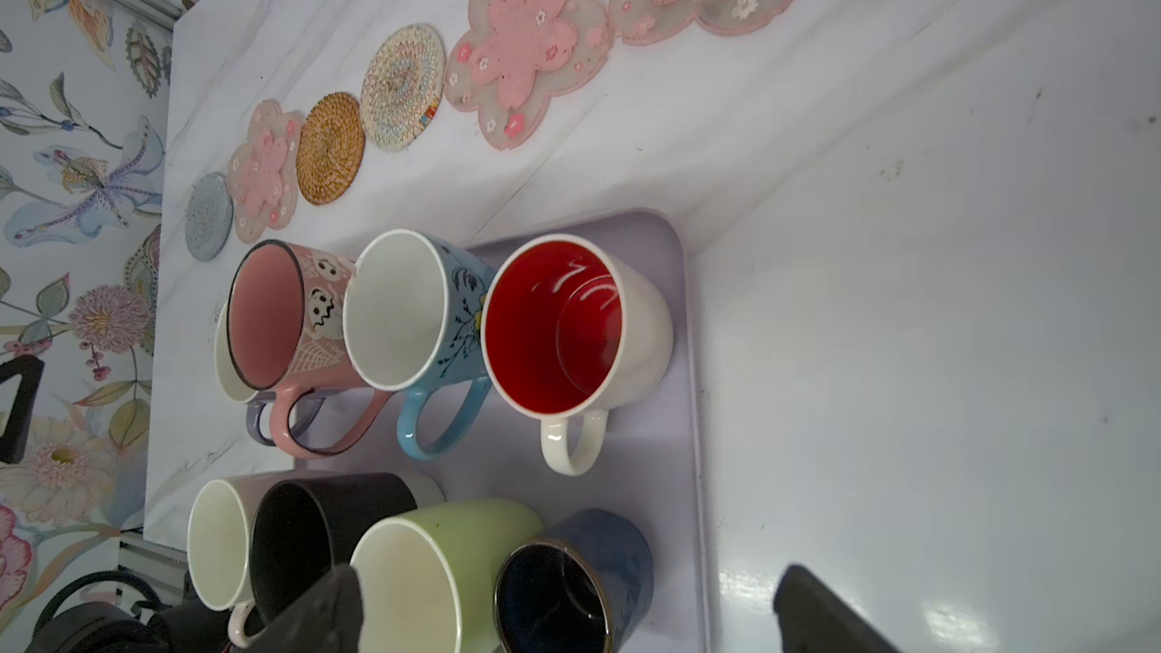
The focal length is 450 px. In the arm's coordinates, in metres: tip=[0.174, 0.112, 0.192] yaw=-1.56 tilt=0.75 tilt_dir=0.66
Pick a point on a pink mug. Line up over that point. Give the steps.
Pink mug: pixel (285, 336)
Going straight down, the gripper lands at: (716, 461)
Error right in the image ≈ -0.233 m
Error up in the image ≈ 0.069 m
Image right, in the arm's axes = (cos(yaw), sin(yaw)) = (cos(-1.56), sin(-1.56)) = (0.011, -1.000)
Image up, in the arm's axes = (-sin(yaw), cos(yaw)) = (1.000, 0.011)
Move = error right · image right + error up · image up = -0.233 · (0.011, -1.000) + 0.069 · (1.000, 0.011) = (0.066, 0.234) m
New position = tip + move = (0.174, 0.112) + (0.066, 0.234) = (0.240, 0.346) m
Distance to move = √(0.066² + 0.234²) = 0.243 m
Lined up already (within 0.02 m)? 0.243 ≥ 0.02, so no
